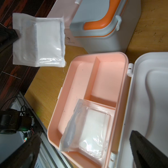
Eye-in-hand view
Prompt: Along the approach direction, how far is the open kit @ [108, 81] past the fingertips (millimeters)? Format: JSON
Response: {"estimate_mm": 137}

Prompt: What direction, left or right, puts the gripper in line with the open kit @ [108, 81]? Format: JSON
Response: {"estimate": "right"}

